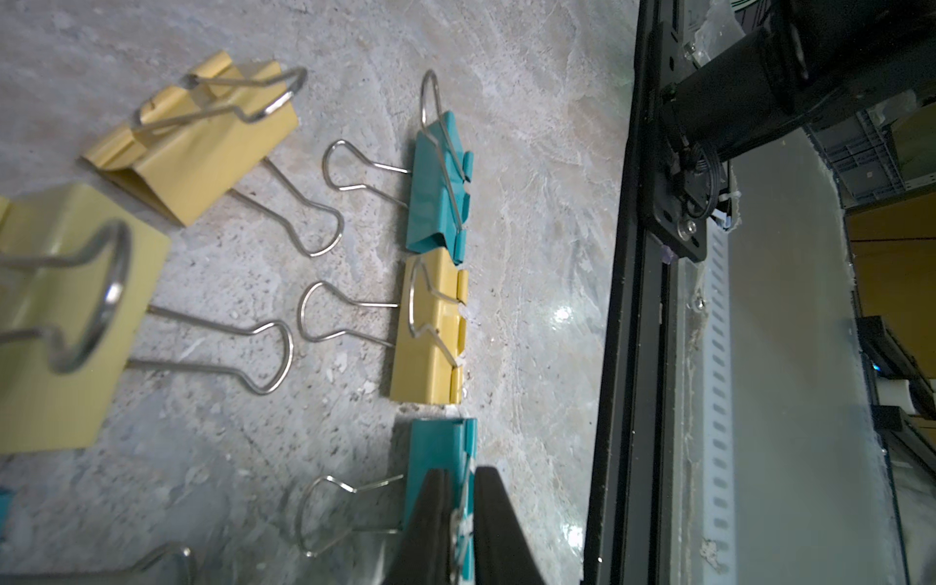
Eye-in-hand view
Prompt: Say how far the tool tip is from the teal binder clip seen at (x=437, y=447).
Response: ~1.5 cm

